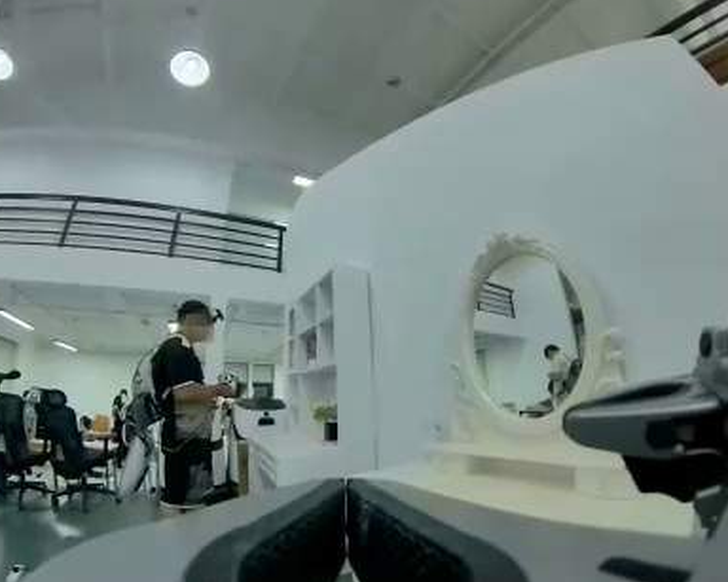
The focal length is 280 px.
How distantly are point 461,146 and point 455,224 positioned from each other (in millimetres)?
415

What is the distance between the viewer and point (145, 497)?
1.936m

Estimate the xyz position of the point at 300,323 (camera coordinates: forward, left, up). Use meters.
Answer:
(2.314, 0.527, -0.263)

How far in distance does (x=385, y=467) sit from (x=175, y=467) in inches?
47.22

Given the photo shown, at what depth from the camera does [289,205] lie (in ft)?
17.090

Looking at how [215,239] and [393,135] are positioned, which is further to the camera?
[215,239]

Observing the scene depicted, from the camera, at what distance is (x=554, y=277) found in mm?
875

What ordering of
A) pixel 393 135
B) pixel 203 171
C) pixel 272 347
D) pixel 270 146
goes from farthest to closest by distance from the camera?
1. pixel 272 347
2. pixel 270 146
3. pixel 203 171
4. pixel 393 135

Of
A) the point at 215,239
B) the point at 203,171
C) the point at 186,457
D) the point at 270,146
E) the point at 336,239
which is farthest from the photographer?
the point at 270,146

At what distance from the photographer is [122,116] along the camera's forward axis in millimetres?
3362

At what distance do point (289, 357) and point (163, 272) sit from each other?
7.280 feet

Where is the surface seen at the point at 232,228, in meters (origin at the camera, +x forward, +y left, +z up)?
(3.981, 1.933, 0.971)

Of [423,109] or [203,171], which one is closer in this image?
[203,171]

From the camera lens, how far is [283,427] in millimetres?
2496

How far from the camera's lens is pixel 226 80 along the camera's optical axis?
3.709m

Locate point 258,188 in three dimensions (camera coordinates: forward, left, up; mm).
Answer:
(4999, 1904, 1935)

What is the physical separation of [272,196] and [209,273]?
2.236 m

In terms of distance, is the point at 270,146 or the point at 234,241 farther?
the point at 270,146

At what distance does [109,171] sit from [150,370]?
4068 millimetres

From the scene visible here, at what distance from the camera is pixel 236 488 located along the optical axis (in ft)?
6.614

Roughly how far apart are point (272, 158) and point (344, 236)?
3.481 m

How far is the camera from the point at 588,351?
0.705m

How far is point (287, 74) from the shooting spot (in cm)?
393.6
